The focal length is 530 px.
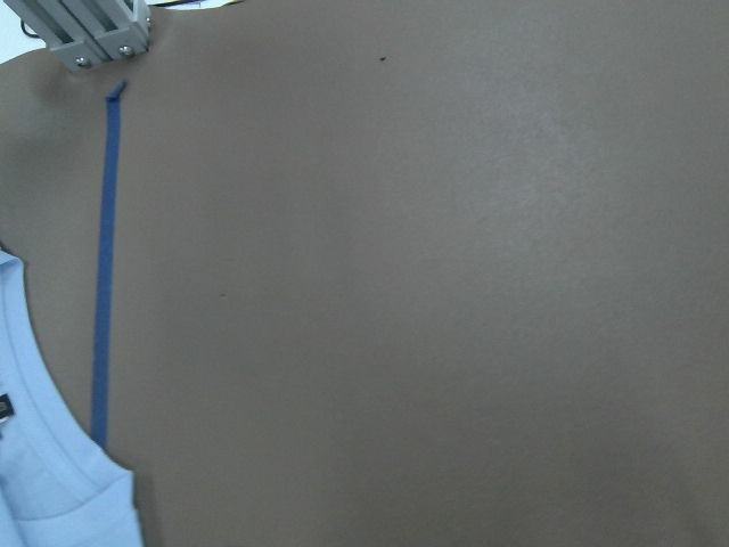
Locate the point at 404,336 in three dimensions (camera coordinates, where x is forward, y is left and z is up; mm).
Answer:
(269, -20, -33)

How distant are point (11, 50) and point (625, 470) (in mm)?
494

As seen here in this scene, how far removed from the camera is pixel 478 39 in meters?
0.32

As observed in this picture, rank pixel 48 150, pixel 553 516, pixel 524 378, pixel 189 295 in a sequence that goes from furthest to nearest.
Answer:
pixel 48 150 > pixel 189 295 > pixel 524 378 > pixel 553 516

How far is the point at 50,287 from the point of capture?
1.053 ft

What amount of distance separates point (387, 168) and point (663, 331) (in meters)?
0.16

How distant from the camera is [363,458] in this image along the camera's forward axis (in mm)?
252

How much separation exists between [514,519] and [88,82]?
1.261 feet

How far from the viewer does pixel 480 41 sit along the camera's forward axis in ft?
1.05

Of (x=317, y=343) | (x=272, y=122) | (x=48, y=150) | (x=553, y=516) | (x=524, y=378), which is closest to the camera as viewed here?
(x=553, y=516)

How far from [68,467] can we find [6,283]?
5.03 inches

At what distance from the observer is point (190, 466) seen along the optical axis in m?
0.27

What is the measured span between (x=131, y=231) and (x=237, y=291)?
0.09 m

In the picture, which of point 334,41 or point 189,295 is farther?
point 334,41

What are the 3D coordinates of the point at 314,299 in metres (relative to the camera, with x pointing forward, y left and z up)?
(0.285, 0.028, -0.015)

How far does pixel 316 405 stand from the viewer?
26.6 centimetres

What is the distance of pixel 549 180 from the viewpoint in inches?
11.10

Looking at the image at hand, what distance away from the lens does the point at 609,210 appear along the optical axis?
27.0 centimetres

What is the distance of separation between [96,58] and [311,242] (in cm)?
21.4

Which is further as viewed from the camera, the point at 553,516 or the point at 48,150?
the point at 48,150

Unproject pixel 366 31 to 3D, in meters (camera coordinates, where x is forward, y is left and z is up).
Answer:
(0.341, 0.000, 0.156)

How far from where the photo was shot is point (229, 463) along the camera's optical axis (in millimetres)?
264

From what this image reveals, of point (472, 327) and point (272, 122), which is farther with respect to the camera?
point (272, 122)
